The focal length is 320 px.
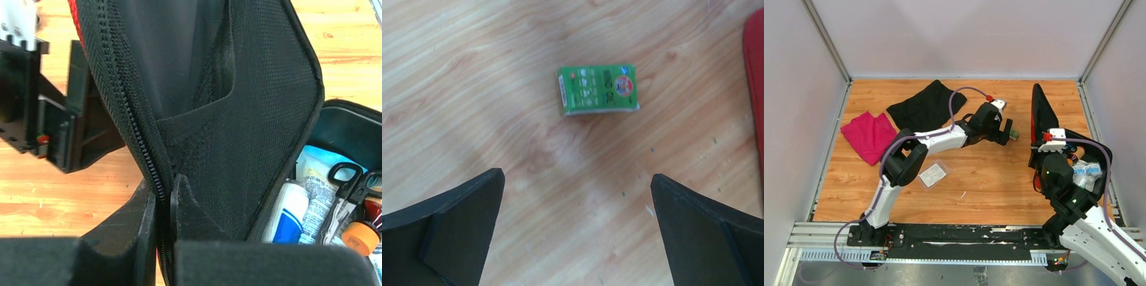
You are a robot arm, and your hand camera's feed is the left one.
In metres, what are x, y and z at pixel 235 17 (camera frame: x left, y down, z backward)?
(-0.032, -0.089, -0.230)

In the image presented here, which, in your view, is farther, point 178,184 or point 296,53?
point 296,53

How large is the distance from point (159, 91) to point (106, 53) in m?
0.06

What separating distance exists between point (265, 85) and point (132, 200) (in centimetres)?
17.0

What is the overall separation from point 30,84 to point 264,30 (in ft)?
0.60

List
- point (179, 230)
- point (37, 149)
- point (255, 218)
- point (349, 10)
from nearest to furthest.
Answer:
point (179, 230) → point (255, 218) → point (37, 149) → point (349, 10)

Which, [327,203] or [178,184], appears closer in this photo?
[178,184]

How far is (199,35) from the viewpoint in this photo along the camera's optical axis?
0.652 ft

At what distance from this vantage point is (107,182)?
36.7 centimetres

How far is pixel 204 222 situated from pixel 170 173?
0.101ft

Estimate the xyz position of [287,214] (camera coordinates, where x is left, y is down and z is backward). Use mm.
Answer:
(-97, 72, -324)

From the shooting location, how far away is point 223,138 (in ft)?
0.65

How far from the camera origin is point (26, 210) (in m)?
0.35

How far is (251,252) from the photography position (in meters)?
0.03

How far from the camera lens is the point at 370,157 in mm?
362

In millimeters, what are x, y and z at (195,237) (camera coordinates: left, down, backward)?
(-1, 23, -79)

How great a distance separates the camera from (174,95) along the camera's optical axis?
0.17 m

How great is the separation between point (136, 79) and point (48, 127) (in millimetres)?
169

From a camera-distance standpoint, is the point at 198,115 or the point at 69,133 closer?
the point at 198,115

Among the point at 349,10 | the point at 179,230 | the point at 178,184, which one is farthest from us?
the point at 349,10

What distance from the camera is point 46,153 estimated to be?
25.2cm

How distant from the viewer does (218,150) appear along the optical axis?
0.634ft

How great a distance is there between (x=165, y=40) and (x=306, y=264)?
0.14 metres
